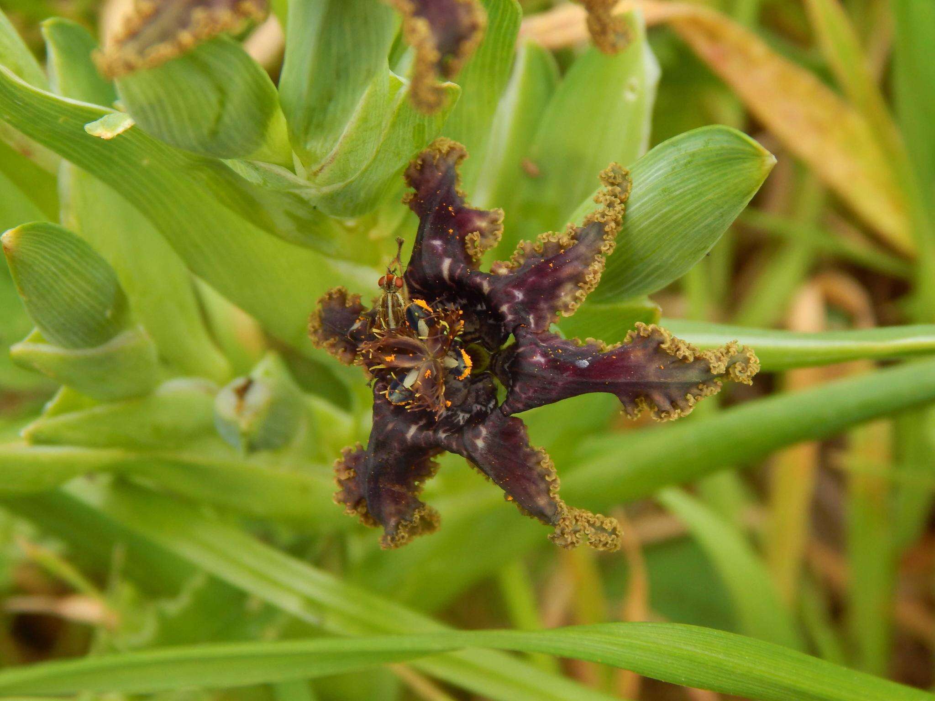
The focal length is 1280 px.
Question: Find the true width of the star-shaped flower at (485, 348). Give it in inches. Leave out the unit.
Answer: 1.4

Question: Okay, and how long is the purple petal at (621, 372) in inches? Leave out the unit.
Answer: 0.8

